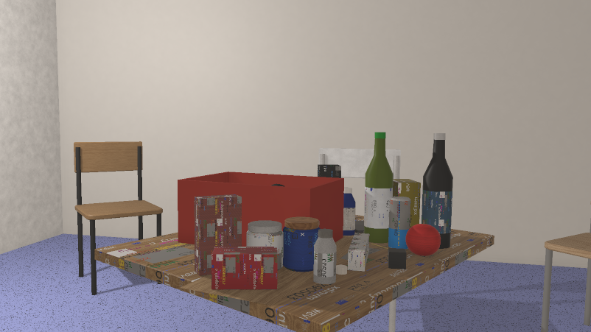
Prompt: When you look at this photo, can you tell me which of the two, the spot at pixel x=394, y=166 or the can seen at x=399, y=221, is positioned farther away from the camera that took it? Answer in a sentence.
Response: The spot at pixel x=394, y=166 is further.

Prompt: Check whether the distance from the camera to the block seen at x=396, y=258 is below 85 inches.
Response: Yes.

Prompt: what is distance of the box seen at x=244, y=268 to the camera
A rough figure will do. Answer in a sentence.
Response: The camera is 37 inches from the box seen at x=244, y=268.

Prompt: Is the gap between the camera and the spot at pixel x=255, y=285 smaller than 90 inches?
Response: Yes.

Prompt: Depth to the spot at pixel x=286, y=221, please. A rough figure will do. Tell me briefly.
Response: Looks like 43 inches.

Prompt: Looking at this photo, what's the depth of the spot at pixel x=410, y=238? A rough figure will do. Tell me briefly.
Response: 48 inches.

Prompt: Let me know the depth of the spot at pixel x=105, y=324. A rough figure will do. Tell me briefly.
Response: 93 inches.

